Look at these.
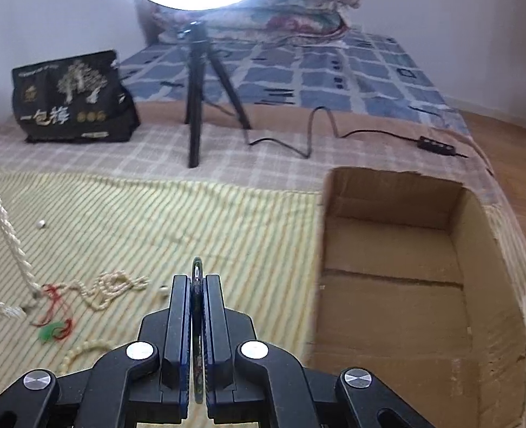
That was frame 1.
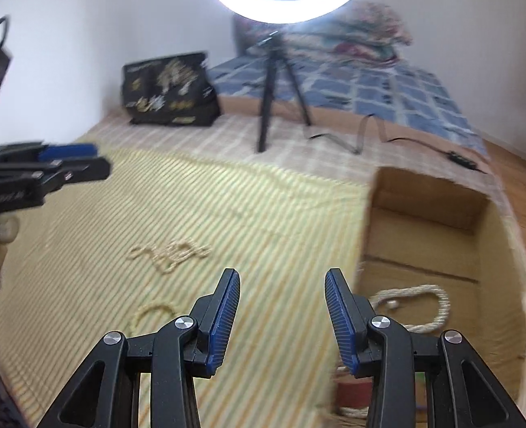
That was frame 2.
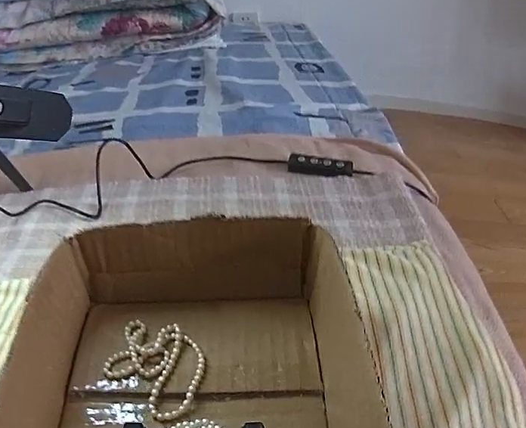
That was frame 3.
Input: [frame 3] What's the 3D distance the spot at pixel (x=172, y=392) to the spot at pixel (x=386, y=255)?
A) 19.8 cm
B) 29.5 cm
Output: A) 19.8 cm
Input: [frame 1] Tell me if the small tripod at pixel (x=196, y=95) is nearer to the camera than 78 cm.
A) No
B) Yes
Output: B) Yes
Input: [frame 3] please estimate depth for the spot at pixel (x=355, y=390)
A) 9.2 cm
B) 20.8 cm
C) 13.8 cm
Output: B) 20.8 cm
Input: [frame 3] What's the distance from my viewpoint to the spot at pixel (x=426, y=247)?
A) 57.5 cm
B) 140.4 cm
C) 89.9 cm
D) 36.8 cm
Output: D) 36.8 cm
